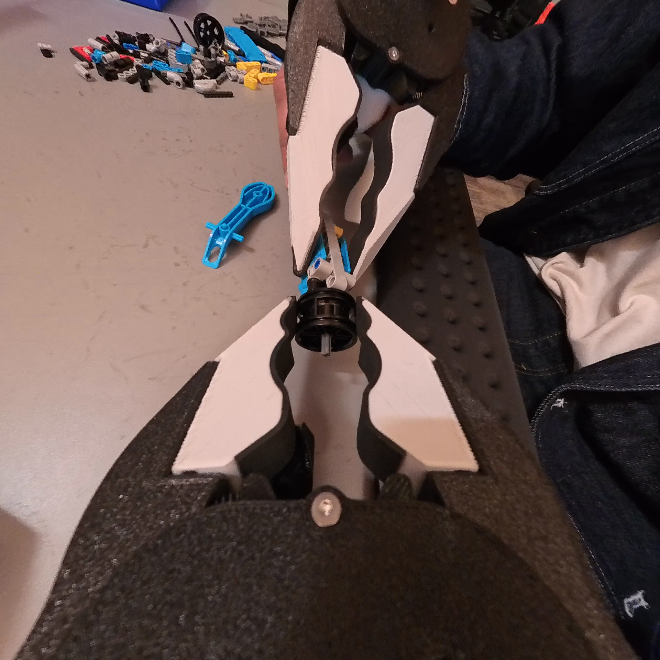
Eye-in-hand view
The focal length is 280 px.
Q: How far apart, point to point, are the point at 659,649 and the point at 315,468? Use mm.
A: ~268mm
Q: How far does the point at 315,468 lie from the point of view of this shot? Use mm.
A: ~151mm
Q: Checking: how far is the point at 188,345 from my camera right now? Use mm.
A: ~167mm
Q: Estimate the camera's range to the point at 145,381. Use mm.
A: ~153mm
Q: Is the point at 284,100 out past 390mm from the camera?
A: No
